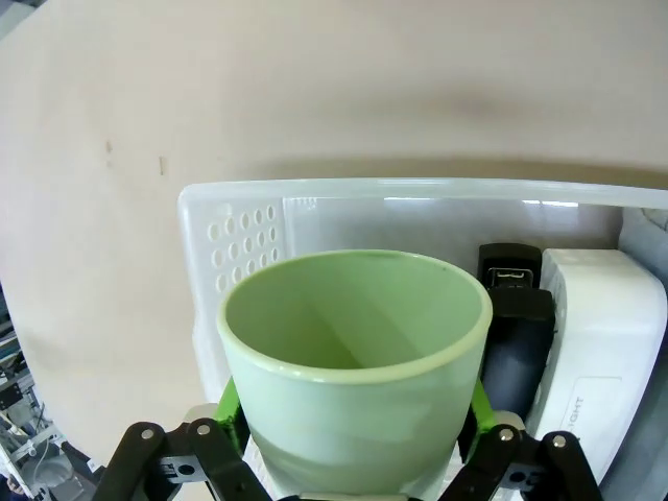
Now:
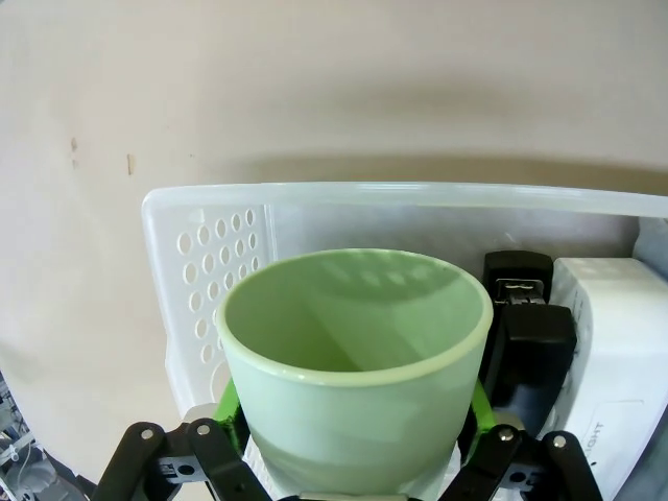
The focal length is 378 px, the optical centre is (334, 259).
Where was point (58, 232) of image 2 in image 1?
[91, 226]
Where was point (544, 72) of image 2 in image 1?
[533, 80]
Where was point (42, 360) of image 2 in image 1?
[69, 349]
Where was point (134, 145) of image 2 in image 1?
[165, 147]
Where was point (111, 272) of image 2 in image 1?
[141, 264]
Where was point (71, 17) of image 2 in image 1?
[102, 28]
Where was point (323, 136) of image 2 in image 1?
[335, 140]
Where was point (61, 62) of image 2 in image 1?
[93, 70]
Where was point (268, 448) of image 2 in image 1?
on the gripper
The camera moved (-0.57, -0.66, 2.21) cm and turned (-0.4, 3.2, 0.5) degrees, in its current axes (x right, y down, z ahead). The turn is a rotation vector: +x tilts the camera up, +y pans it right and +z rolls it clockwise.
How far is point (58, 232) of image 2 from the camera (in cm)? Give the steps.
In image 1: (91, 226)
Lens distortion: too large to triangulate
Estimated depth ≈ 24.6 cm
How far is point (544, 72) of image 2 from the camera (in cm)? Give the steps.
In image 1: (533, 80)
Lens distortion: too large to triangulate
Estimated depth ≈ 13.9 cm
